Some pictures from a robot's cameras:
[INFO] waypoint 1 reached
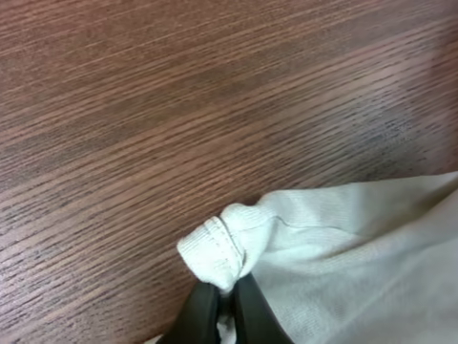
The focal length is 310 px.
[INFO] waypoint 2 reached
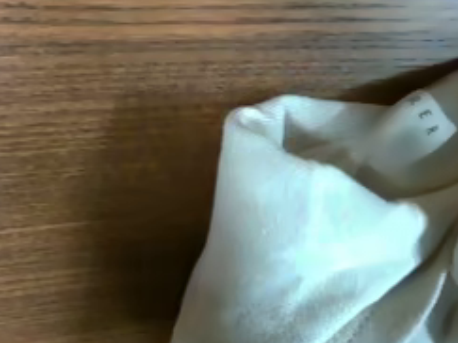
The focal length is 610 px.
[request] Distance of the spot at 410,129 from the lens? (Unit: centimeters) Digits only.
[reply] 15.7
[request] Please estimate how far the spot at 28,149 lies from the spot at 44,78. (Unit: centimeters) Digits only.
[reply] 1.7
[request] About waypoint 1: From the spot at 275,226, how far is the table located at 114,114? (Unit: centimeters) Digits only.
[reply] 7.3
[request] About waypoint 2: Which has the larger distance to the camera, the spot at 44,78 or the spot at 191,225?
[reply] spot at 191,225
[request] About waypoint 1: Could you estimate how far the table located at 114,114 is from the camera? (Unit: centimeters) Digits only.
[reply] 11.5
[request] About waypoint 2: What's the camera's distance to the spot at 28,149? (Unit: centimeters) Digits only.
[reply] 14.1
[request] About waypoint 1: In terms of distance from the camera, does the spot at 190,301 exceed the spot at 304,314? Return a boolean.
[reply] false
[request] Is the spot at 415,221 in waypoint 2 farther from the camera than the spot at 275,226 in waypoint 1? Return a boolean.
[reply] true
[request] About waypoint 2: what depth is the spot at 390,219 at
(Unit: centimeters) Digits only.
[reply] 13.9
